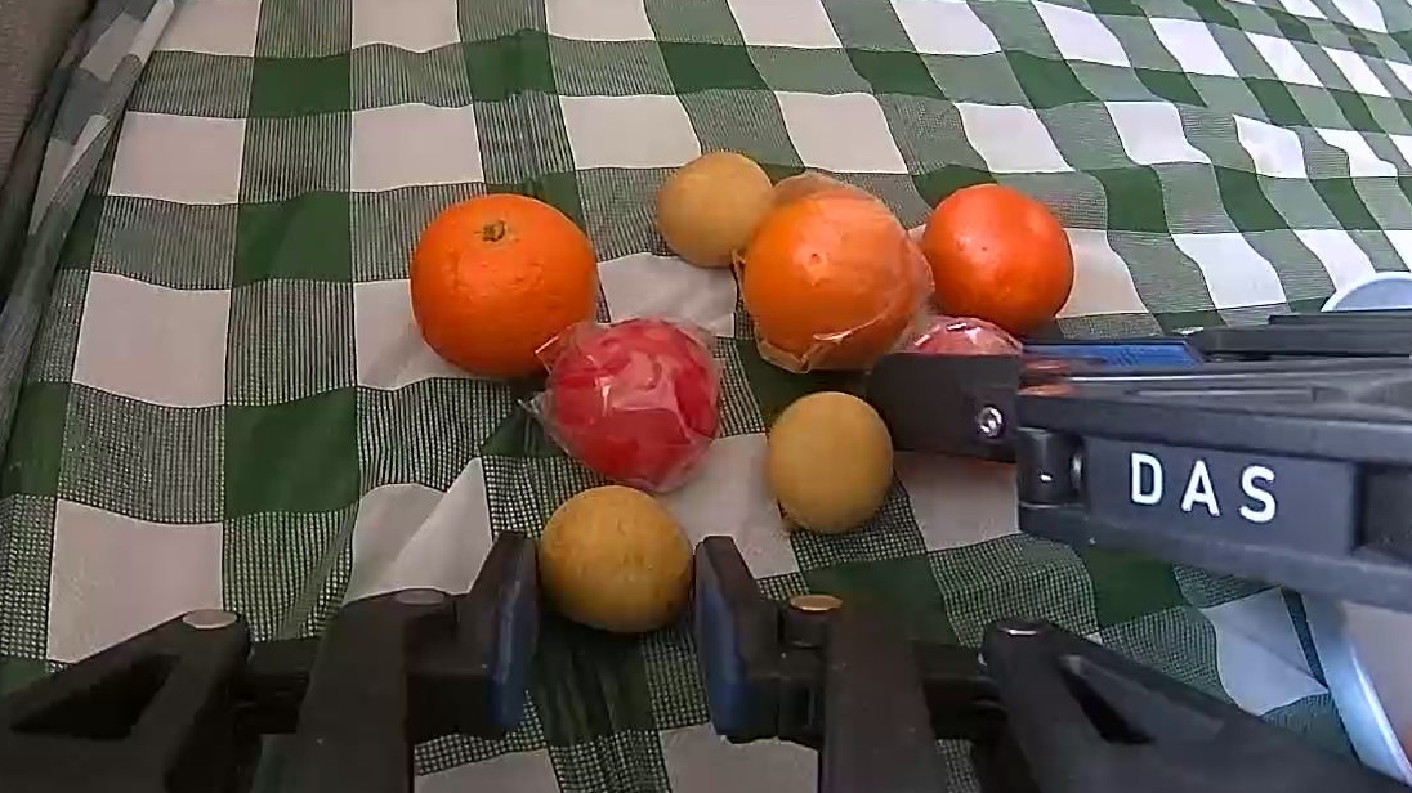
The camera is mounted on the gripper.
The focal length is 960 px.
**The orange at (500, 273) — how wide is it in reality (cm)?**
roughly 3.7 centimeters

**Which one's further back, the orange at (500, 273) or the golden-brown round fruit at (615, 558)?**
The orange is the more distant one.

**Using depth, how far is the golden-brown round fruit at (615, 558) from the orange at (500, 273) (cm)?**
Roughly 6.1 centimeters in a straight line.

